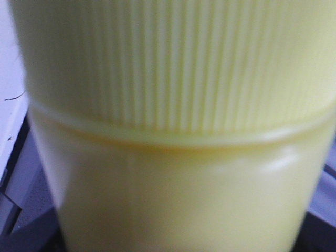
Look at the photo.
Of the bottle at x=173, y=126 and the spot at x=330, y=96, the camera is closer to the bottle at x=173, y=126.
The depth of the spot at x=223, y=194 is 6.2 cm.
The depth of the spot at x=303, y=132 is 7.1 cm.
